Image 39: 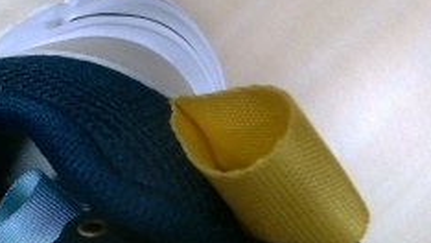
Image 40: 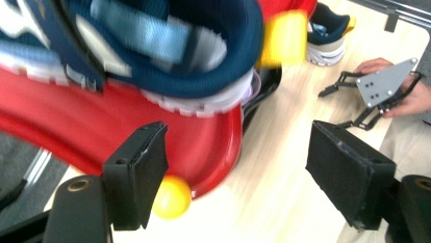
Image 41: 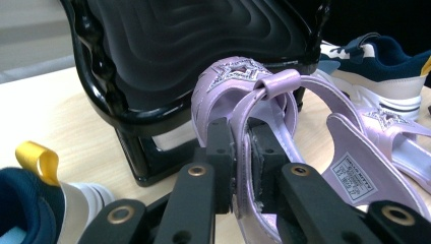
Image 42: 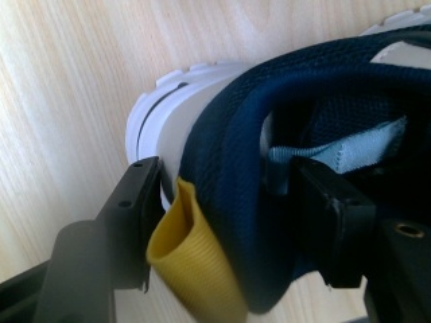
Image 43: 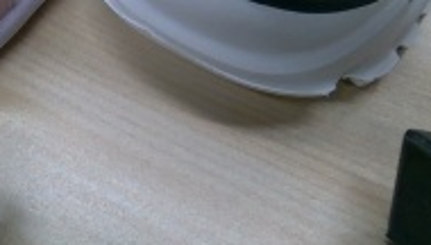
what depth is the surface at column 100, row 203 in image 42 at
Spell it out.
Sixteen centimetres.
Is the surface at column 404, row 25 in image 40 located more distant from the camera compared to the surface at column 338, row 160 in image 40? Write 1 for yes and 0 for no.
1
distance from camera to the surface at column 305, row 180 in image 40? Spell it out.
Forty-eight centimetres.
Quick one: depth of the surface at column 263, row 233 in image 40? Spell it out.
Forty-eight centimetres.
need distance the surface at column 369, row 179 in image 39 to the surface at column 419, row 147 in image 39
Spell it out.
Three centimetres.
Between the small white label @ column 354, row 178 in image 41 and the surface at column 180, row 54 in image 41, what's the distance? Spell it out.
Nineteen centimetres.
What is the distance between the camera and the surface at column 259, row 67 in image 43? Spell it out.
Ten centimetres.
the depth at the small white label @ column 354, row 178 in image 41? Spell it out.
Twelve centimetres.
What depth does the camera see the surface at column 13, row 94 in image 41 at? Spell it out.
Thirty-seven centimetres.
